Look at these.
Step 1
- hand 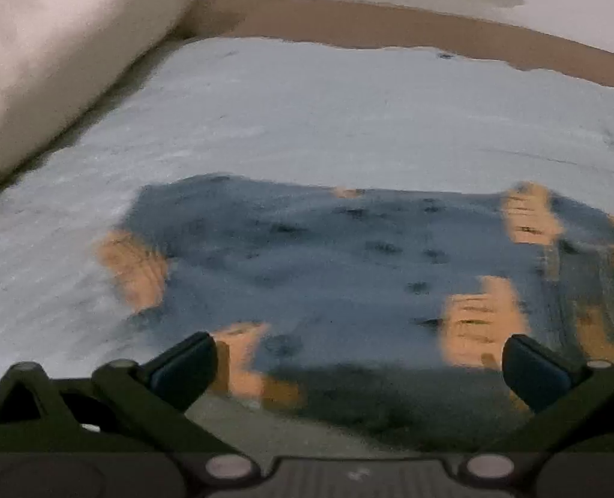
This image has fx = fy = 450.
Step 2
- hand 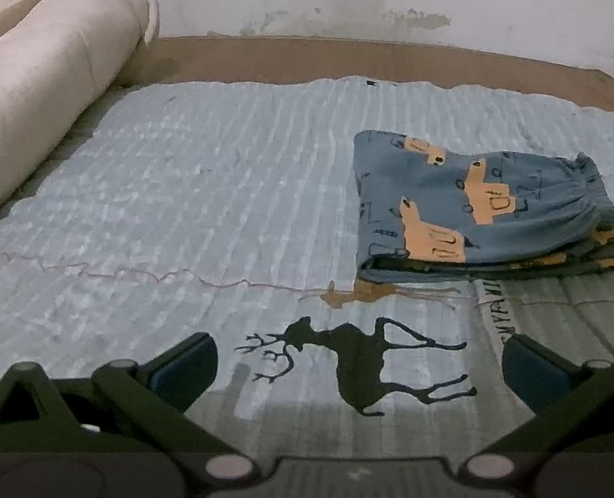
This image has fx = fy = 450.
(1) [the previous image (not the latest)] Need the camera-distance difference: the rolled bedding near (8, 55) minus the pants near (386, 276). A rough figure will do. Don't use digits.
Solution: sixty-five millimetres
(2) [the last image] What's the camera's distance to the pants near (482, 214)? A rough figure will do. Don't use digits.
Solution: three hundred twelve millimetres
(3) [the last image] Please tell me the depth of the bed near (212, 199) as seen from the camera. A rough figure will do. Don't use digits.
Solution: three hundred seventy-seven millimetres
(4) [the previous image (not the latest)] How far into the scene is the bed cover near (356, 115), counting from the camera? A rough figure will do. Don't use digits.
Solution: four hundred twenty-five millimetres
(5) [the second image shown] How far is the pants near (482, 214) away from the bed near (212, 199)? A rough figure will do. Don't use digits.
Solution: two hundred twenty-two millimetres
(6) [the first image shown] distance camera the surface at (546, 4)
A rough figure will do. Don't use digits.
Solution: one thousand seventy-seven millimetres
